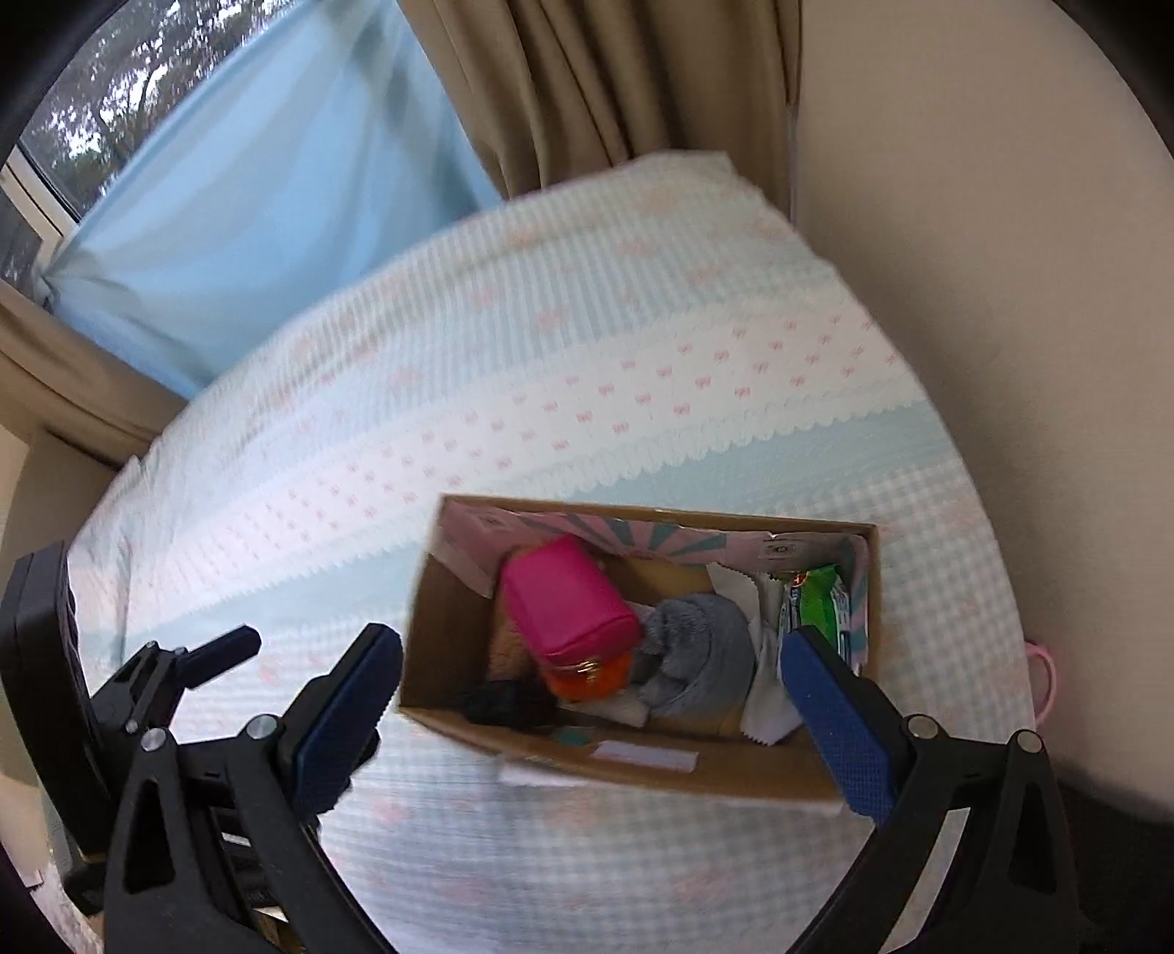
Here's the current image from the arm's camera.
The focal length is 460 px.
**Question:** I want to know how far the pink zip pouch is from the camera. Use cm. No need to be exact. Reply in plain English.
**Answer:** The camera sees the pink zip pouch at a depth of 29 centimetres.

**Question:** will need to grip the pink zip pouch, how wide is it
Use cm. No need to be exact. Reply in plain English.
**Answer:** The pink zip pouch is approximately 7 centimetres in width.

**Question:** depth from camera for the cardboard box
Use cm. No need to be exact. Reply in plain English.
**Answer:** The cardboard box appears at a camera distance of 35 centimetres.

**Question:** Between the cardboard box at column 454, row 607 and the pink zip pouch at column 564, row 607, how far is it, in cm? No need to be exact. Reply in plain English.
**Answer:** Straight-line distance, the pink zip pouch at column 564, row 607 to the cardboard box at column 454, row 607: 11 centimetres.

